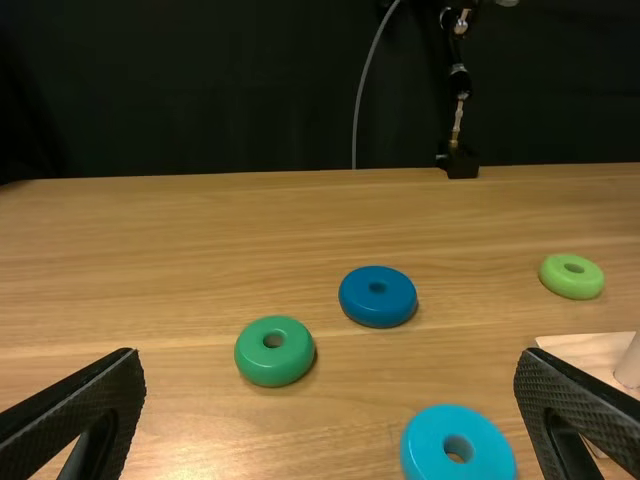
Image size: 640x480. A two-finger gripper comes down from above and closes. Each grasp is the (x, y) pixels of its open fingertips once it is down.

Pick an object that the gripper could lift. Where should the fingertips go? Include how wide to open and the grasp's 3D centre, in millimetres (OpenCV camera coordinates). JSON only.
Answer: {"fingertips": [[326, 295], [427, 306]], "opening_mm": 88, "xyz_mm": [46, 55, 344]}

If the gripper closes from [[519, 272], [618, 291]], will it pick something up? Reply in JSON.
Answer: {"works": true}

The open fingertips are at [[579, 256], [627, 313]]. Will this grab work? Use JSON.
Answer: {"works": false, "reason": "slips"}

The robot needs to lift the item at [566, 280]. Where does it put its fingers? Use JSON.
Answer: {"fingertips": [[527, 267], [614, 297]]}

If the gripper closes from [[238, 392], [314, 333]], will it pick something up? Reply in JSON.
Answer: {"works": true}

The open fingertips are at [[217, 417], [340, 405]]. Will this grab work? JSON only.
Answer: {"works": false, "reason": "misses"}

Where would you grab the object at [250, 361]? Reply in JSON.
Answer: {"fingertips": [[220, 363], [327, 349]]}

